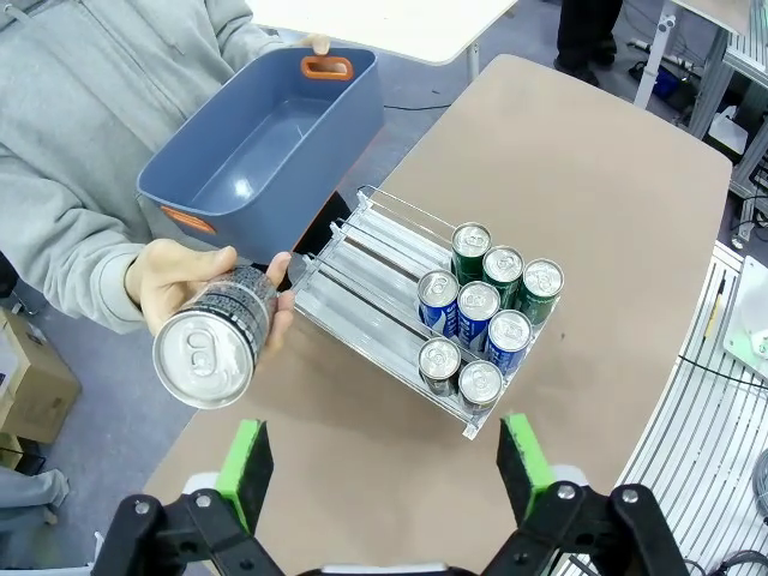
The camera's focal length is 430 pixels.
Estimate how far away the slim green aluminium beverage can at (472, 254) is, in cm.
55.5
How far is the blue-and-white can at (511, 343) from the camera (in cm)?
51.4
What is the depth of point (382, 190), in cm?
77.6
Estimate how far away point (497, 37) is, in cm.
223.9
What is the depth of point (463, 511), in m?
0.540
